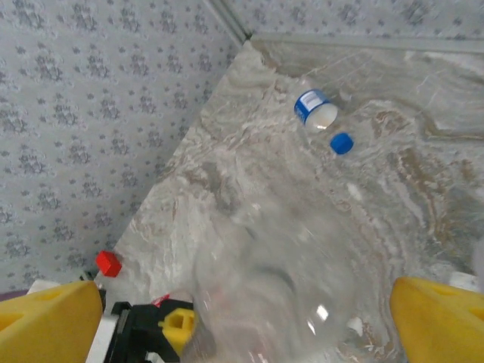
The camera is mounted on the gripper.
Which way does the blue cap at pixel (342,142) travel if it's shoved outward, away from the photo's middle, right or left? right
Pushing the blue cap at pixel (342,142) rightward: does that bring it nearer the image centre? no
